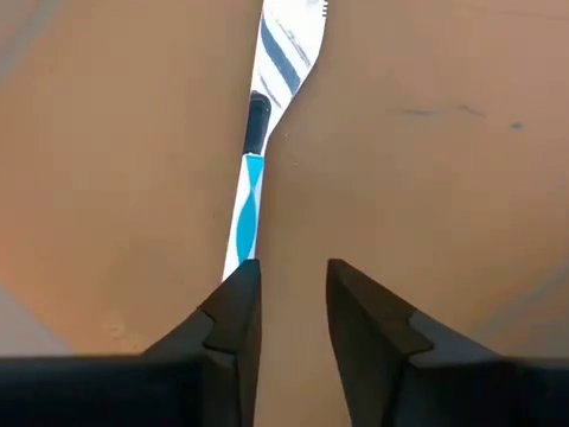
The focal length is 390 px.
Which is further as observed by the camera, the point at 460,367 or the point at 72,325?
the point at 72,325

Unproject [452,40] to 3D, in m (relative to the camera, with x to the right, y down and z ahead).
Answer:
(0.047, -0.049, 0.111)

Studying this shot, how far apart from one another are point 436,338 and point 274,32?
0.088m

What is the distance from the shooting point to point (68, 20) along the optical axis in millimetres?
111

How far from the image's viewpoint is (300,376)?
135 mm

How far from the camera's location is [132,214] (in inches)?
4.85

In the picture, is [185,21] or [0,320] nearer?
[185,21]

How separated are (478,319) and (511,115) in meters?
0.064

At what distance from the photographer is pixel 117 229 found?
0.408 feet

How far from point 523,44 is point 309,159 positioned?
0.220 ft

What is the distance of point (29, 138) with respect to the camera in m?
0.118

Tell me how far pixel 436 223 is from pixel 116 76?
108 mm

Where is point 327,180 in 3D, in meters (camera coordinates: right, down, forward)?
(0.013, -0.010, 0.120)

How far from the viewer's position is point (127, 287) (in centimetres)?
12.9

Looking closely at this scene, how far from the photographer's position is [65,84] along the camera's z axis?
0.115 meters

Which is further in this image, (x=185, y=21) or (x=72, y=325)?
(x=72, y=325)

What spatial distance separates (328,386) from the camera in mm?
136

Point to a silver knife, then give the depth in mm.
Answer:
(264, 119), 114 mm
